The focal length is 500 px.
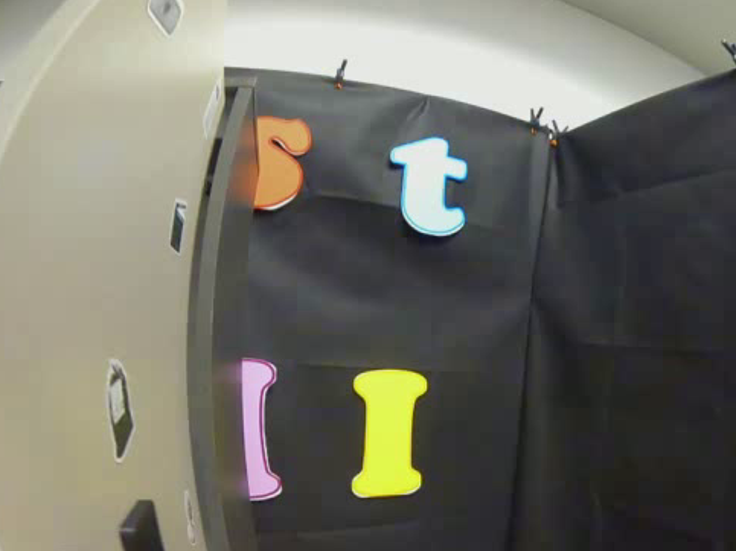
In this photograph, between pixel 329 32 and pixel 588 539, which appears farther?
pixel 329 32

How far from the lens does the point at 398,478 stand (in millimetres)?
984

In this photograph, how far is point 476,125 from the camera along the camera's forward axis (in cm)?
118.8

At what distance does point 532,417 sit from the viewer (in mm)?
1043

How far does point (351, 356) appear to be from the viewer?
101.1cm

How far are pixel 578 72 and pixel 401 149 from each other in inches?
27.54

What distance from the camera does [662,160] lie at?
0.825 meters

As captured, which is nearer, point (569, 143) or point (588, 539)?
point (588, 539)

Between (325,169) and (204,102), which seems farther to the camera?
(325,169)

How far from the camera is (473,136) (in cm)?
118.0

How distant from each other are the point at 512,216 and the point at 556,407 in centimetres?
52.7

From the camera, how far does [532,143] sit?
122.4cm

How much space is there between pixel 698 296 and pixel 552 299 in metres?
0.393

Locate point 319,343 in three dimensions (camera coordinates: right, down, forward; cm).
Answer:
(-10.0, 15.1, 100.1)

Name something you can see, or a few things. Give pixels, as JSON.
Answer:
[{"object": "tall pale shoe cabinet", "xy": [51, 356]}]

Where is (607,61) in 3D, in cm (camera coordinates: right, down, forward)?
(69.2, -86.4, 138.3)

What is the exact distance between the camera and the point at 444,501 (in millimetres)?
995

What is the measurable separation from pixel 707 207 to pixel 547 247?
1.451ft
